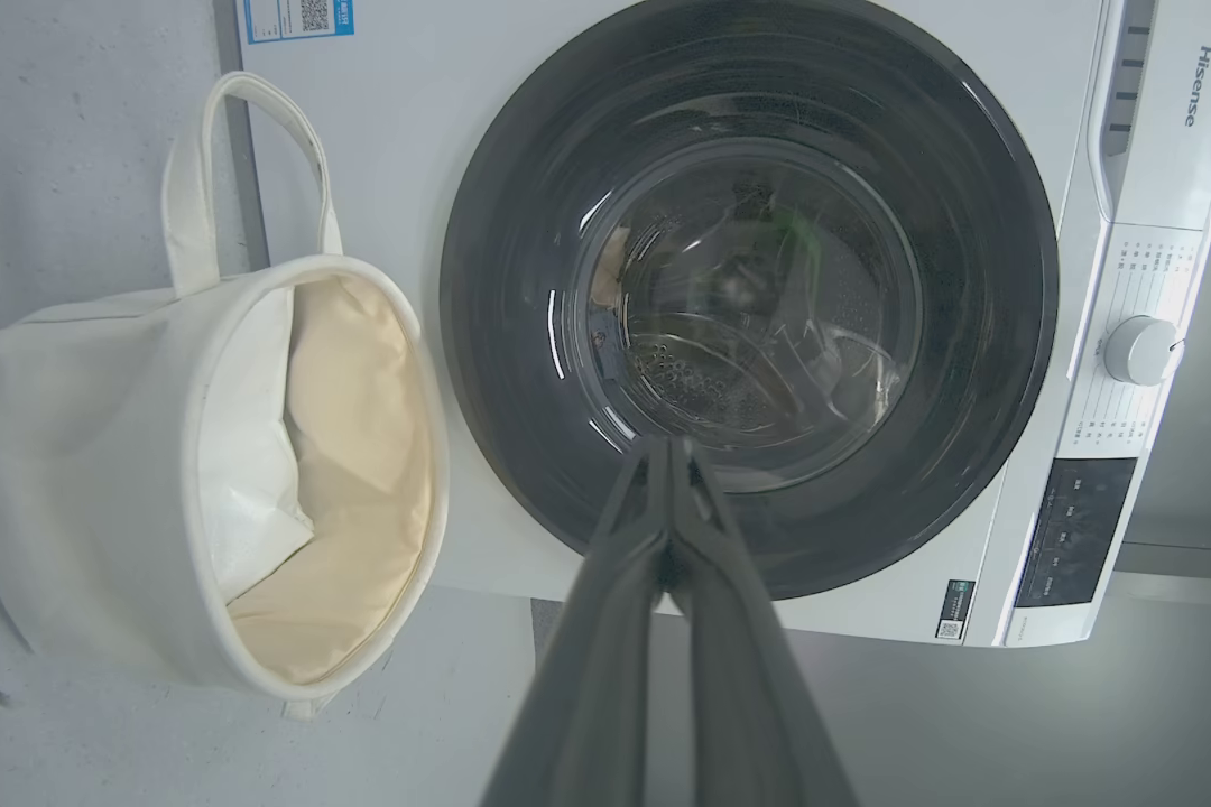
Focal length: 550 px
Input: Judging by the image, how wide do you think the white knob near (1140, 351) is in centimeters?
Output: 4.8
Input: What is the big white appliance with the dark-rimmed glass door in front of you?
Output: A washing machine
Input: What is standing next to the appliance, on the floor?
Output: A cream-white bag-like basket with handles is next to the appliance.
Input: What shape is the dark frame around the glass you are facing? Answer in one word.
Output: Round
